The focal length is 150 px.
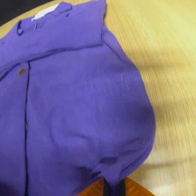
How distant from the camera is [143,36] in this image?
249 mm

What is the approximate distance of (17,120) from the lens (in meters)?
0.218

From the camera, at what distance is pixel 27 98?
23.5 cm

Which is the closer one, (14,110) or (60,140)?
(60,140)

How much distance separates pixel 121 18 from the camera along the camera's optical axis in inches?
11.57

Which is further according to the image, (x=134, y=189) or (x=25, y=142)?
(x=25, y=142)

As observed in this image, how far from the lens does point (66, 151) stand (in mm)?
179

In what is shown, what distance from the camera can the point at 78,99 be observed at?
210 millimetres

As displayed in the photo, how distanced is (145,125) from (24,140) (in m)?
0.178

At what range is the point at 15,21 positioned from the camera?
1.631 ft

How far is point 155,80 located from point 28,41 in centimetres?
32.0

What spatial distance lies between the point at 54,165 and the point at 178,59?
258mm

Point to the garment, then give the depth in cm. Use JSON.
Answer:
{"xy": [62, 105], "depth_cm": 21.3}

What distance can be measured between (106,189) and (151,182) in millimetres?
74

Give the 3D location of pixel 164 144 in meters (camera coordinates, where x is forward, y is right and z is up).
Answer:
(0.162, 0.082, -0.063)

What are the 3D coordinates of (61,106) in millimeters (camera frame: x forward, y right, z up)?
(213, -53, -12)

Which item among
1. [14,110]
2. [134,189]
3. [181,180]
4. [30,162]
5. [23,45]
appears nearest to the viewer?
[134,189]

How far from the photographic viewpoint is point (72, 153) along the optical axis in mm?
175
